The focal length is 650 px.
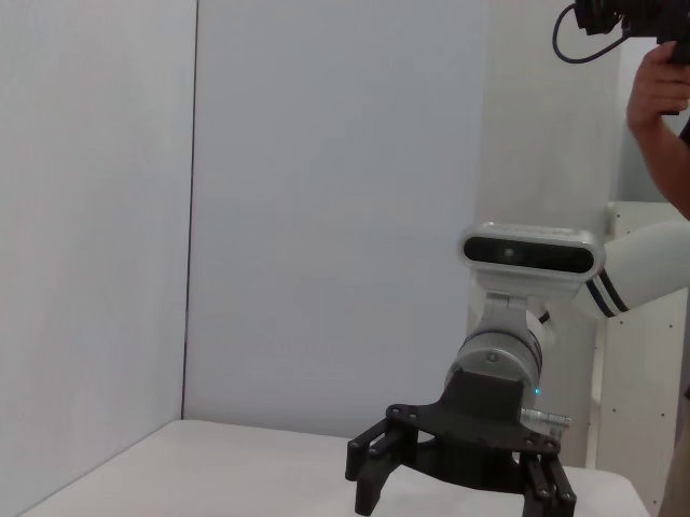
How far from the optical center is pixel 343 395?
896 mm

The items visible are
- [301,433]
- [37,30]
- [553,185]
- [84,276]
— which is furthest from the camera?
[553,185]

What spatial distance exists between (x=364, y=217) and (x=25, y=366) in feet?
1.515

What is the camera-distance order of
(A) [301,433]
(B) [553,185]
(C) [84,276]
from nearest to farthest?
1. (C) [84,276]
2. (A) [301,433]
3. (B) [553,185]

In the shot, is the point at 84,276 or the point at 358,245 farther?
the point at 358,245

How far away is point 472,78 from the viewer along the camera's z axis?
87.0cm

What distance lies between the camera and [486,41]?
878 millimetres

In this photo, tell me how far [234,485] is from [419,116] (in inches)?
20.25

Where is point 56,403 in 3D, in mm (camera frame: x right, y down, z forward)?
(-269, 136, 634)

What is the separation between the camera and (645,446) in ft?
5.460

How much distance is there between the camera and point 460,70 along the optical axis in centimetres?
87.0

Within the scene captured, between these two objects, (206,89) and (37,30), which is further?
(206,89)

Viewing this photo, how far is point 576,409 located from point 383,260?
3.633ft

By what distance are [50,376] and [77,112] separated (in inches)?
9.99

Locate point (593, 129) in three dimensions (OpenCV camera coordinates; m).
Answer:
(0.612, -0.316, 1.586)

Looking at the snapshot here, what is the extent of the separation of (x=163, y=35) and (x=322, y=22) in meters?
0.213

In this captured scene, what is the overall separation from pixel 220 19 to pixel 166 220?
0.955ft

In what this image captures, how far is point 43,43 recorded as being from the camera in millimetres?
585

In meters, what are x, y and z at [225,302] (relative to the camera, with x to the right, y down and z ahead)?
(-0.156, 0.057, 0.915)

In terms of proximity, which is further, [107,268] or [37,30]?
[107,268]

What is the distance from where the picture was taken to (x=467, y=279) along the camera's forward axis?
0.877 metres

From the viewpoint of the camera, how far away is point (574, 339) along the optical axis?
174.7 cm

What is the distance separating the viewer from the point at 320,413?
2.953 feet
